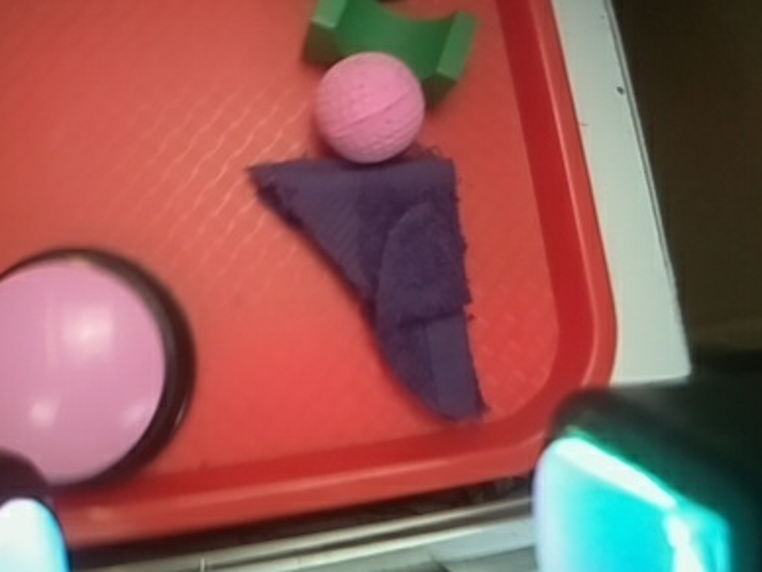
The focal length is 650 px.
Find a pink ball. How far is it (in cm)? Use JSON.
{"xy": [368, 113], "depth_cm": 23.7}
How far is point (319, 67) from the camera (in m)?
0.274
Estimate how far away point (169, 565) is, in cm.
22.8
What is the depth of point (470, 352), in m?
0.251
